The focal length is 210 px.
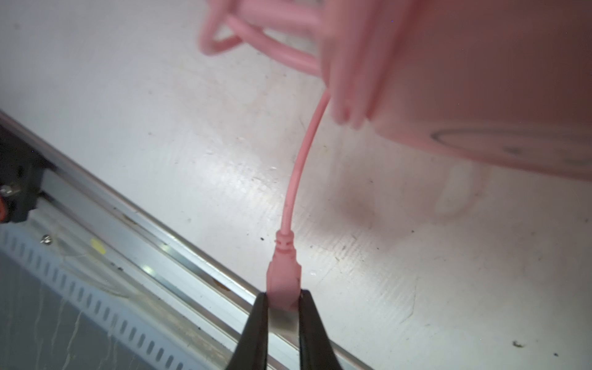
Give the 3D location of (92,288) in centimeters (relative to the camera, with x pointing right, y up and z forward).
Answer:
(-18.7, -9.5, 20.2)

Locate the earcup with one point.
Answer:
(480, 112)

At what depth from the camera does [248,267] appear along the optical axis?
168 mm

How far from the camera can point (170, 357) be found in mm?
196

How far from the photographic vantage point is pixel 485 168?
0.410ft

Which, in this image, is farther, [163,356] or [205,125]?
[163,356]

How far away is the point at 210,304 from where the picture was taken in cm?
18.1

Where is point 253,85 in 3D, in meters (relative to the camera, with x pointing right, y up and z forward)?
(-0.021, 0.064, 0.144)

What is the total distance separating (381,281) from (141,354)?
0.767ft

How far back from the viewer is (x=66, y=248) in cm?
20.0

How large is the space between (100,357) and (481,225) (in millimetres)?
356

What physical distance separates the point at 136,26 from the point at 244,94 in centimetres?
9.6

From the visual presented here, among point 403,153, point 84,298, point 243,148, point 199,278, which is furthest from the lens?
point 84,298

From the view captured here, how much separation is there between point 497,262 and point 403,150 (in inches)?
3.51

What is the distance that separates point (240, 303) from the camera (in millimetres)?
175

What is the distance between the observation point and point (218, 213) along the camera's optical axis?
0.17 metres

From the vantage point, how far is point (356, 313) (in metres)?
0.16

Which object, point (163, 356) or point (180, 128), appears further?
point (163, 356)
